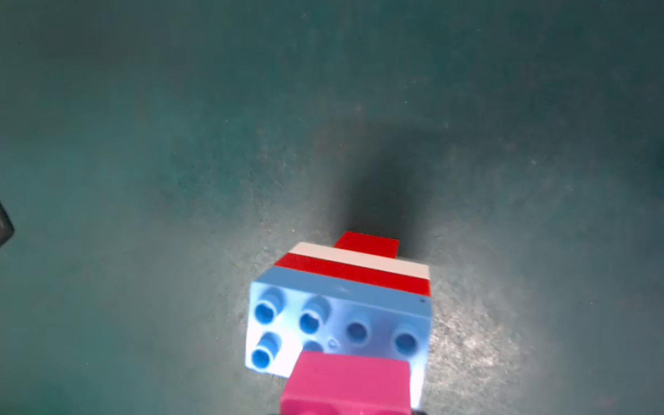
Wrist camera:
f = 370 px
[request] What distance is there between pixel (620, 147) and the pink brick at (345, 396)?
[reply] 191 millimeters
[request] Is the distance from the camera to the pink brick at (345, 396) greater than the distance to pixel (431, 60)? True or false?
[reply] False
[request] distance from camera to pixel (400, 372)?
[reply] 92 millimeters
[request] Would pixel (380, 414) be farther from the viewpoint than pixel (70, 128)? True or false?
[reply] False
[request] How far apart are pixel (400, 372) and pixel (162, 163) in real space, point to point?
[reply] 204 millimeters
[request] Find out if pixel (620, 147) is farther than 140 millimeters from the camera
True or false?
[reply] True
